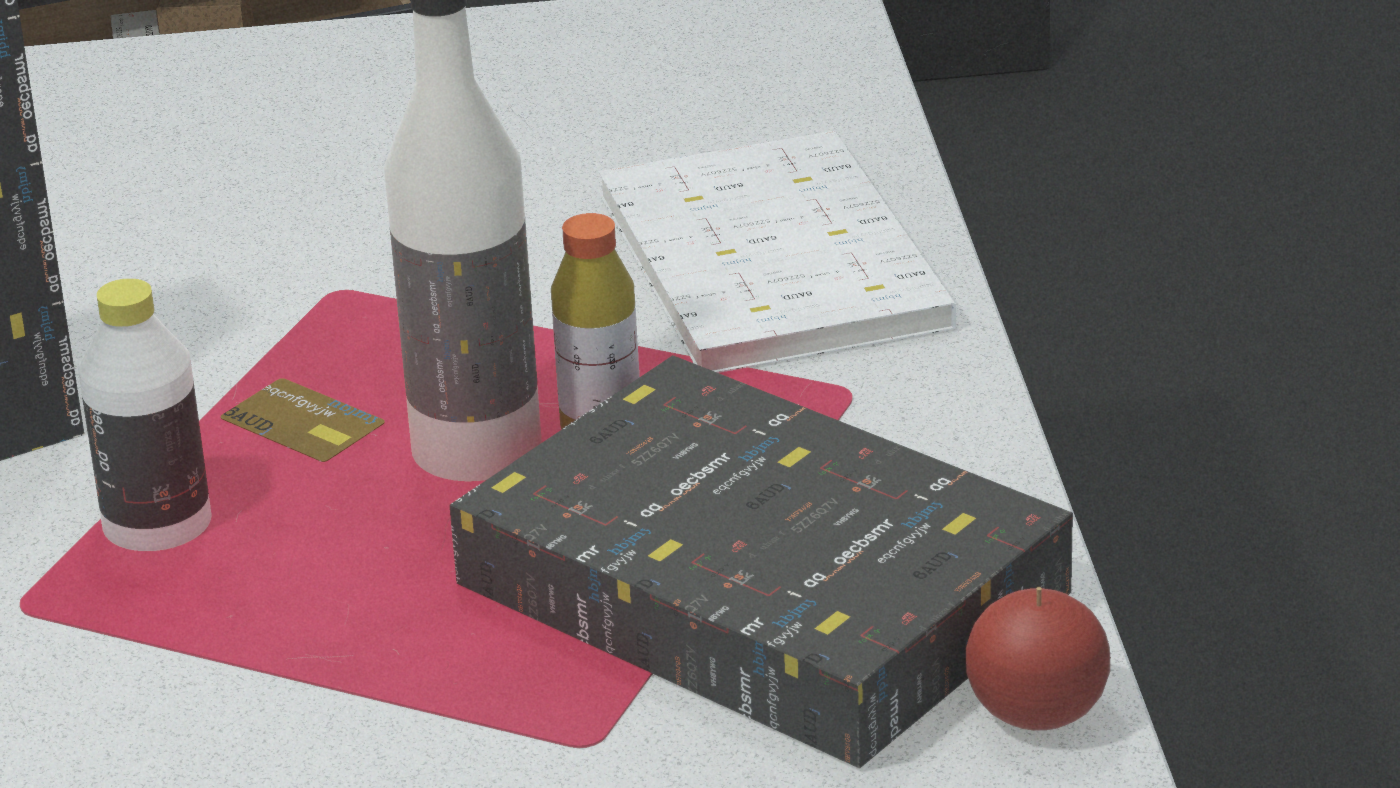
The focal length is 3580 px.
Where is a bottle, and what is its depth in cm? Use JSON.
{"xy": [592, 318], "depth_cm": 203.3}
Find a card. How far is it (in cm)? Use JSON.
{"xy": [302, 419], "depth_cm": 211.2}
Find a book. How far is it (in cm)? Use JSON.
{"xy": [774, 252], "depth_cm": 222.3}
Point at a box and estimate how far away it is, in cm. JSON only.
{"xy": [758, 554], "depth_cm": 188.2}
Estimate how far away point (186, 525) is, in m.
2.00
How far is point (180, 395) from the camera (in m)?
1.97
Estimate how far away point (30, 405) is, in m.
2.08
